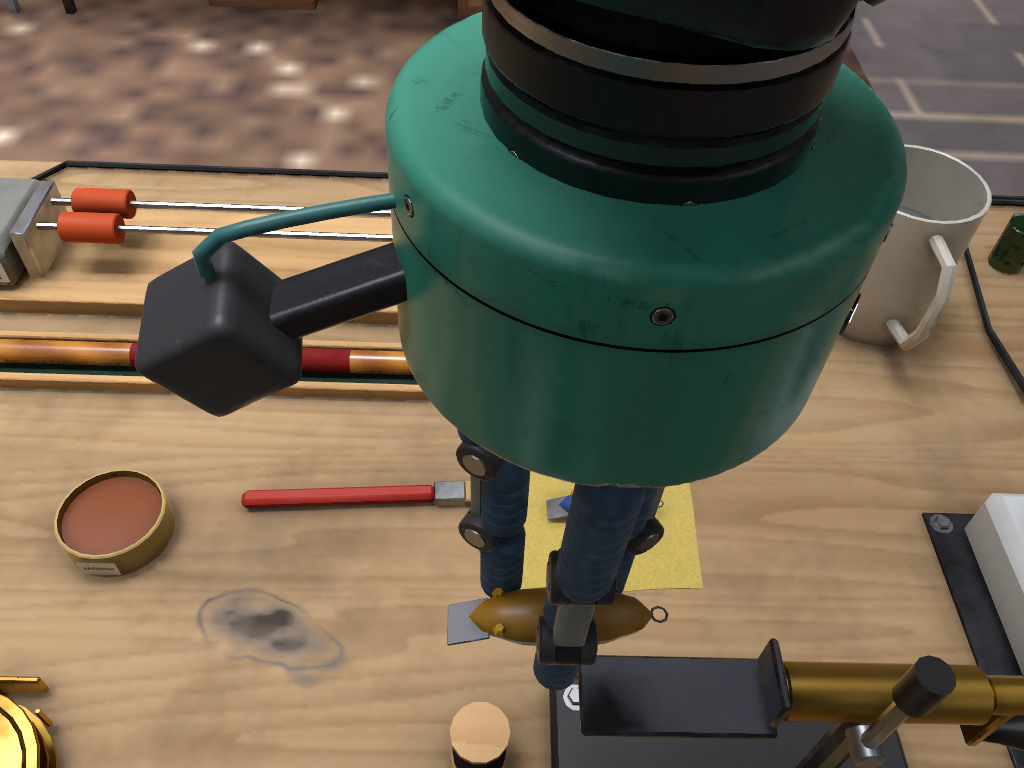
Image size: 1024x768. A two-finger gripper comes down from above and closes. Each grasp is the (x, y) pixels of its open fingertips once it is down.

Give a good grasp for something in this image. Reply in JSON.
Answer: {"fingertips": [[50, 564], [185, 495]]}

